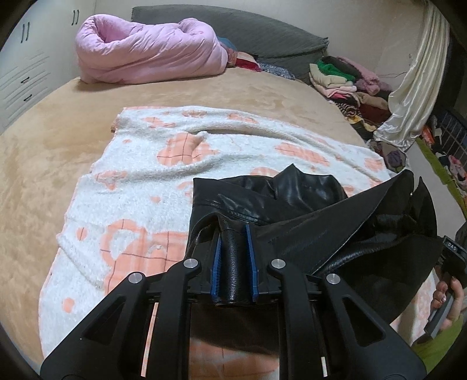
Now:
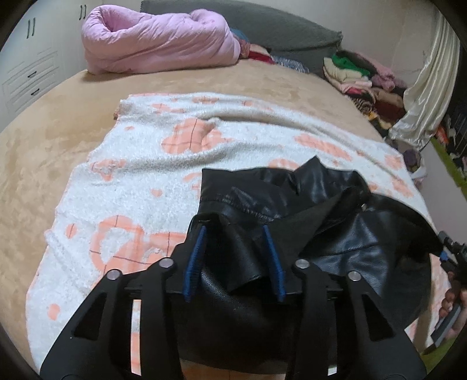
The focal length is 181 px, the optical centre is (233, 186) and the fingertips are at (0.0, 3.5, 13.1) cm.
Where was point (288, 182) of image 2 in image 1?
[267, 187]
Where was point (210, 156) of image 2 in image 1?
[200, 167]
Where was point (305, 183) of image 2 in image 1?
[282, 188]
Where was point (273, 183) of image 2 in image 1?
[253, 189]
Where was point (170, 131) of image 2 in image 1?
[164, 145]
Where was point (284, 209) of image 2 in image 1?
[262, 210]
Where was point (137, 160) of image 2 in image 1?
[138, 171]
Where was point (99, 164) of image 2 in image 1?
[103, 175]
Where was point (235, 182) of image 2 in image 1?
[221, 189]
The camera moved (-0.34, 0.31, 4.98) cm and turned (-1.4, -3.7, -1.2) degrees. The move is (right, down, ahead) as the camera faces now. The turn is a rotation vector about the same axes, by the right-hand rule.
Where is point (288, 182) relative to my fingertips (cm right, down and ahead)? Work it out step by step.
Match in image 1: (267, 187)
Lens distortion: small
Without the rotation = (267, 187) rotated by (1.4, 3.7, 1.2) degrees = (279, 183)
Shift in x = 279 − 288 = -9 px, too small to triangulate
Depth by eye ≈ 27.5 cm
Right of the camera ≈ 8.6 cm
Down from the camera ≈ -0.6 cm
From the fingertips = (right, down, depth) − fingertips = (8.6, -0.6, 27.5) − (0.0, 3.5, 13.1) = (8.6, -4.1, 14.4) cm
If I closed now, would that point be between the fingertips? no
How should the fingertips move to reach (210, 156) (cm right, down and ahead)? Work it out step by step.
Match in image 1: (200, 167)
Lens distortion: small
Without the rotation = (200, 167) rotated by (1.4, 3.7, 1.2) degrees = (212, 162)
Shift in y = 162 − 156 = 6 px, too small to triangulate
Depth by eye ≈ 29.0 cm
Right of the camera = (x − centre x) × depth / focal length = (210 − 233) × 29.0 / 181 = -3.7 cm
Down from the camera = (y − centre y) × depth / focal length = (156 − 186) × 29.0 / 181 = -4.8 cm
From the fingertips = (right, down, depth) − fingertips = (-3.7, -4.8, 29.0) − (0.0, 3.5, 13.1) = (-3.7, -8.3, 15.9) cm
If I closed now, would that point be between the fingertips? no
